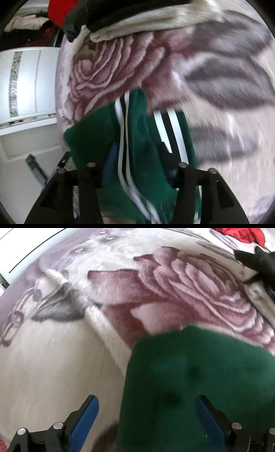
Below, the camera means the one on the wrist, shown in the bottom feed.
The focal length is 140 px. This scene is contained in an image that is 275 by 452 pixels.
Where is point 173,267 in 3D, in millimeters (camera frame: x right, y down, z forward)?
(88, -188, 324)

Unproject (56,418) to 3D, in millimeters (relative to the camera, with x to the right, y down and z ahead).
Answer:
(-140, 126, 185)

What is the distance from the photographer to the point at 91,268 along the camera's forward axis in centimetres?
33.6

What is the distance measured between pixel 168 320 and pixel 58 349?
0.209 metres

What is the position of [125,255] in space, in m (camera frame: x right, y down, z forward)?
(-0.035, -0.240, 0.352)

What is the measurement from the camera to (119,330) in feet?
0.802

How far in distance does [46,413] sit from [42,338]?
14.9cm

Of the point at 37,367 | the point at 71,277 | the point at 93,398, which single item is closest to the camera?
the point at 93,398

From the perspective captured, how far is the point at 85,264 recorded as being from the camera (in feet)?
1.157

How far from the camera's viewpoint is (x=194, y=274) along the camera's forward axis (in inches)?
12.45

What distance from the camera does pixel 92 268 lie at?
33.5 cm

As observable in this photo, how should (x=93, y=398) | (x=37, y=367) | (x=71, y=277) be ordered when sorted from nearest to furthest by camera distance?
(x=93, y=398) → (x=37, y=367) → (x=71, y=277)

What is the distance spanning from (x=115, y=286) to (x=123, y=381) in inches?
7.78

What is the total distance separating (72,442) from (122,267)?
35.5cm

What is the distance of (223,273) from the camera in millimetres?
337

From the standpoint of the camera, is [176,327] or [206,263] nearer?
[176,327]

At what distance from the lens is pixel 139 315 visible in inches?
10.10

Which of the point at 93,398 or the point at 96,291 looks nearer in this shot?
the point at 93,398

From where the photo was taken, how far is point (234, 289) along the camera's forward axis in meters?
0.310

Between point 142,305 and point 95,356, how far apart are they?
12.8cm

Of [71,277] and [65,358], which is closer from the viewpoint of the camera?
[65,358]

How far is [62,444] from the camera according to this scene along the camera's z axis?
0.054 m

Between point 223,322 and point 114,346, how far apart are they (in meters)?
0.222
